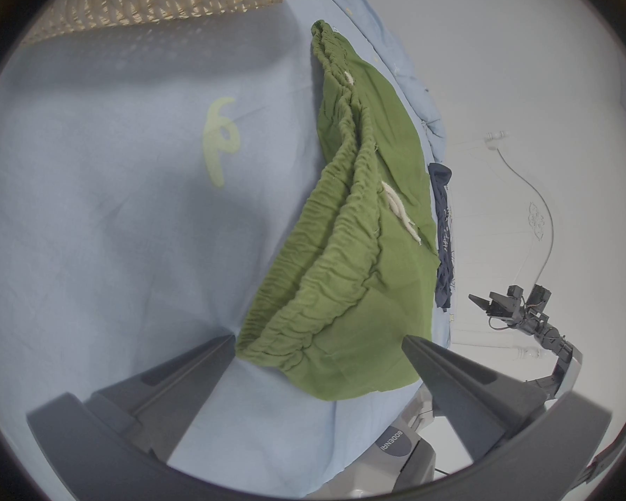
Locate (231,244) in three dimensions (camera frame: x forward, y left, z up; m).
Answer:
(0.083, 0.039, 0.003)

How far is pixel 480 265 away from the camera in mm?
766

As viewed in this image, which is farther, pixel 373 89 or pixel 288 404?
pixel 373 89

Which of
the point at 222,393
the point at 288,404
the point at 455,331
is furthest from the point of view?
the point at 455,331

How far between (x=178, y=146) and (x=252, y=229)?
54 mm

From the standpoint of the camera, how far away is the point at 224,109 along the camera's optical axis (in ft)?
0.259

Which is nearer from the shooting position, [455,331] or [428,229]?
[428,229]

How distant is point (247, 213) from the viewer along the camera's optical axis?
9.0 cm

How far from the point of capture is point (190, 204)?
0.070 m

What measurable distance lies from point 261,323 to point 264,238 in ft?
0.145

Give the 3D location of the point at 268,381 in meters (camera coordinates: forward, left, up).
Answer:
(0.087, 0.026, -0.074)

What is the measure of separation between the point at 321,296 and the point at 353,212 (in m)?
0.039

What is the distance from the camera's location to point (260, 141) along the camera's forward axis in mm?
96

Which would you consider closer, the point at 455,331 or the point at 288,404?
the point at 288,404

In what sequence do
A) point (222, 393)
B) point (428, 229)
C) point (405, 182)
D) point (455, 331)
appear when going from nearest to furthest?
point (222, 393)
point (405, 182)
point (428, 229)
point (455, 331)

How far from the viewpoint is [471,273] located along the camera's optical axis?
79.1 cm

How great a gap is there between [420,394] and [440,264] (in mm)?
401

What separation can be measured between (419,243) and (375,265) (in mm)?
249

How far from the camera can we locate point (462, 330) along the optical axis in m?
0.743

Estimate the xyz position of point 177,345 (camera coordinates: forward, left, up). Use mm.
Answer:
(60, 57, -40)

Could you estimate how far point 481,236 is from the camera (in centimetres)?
79.4

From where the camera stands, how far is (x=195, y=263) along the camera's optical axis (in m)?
0.070

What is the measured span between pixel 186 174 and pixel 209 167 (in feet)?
0.038
